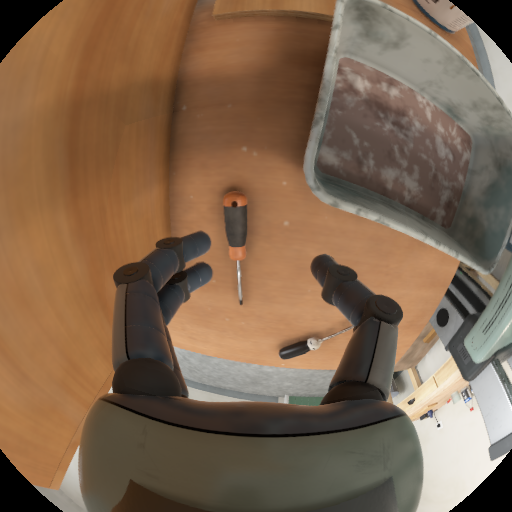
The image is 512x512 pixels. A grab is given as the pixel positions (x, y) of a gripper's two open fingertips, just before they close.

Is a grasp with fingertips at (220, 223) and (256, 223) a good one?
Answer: Yes

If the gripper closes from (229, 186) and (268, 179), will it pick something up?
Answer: No

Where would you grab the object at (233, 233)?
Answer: [[221, 224], [255, 226]]

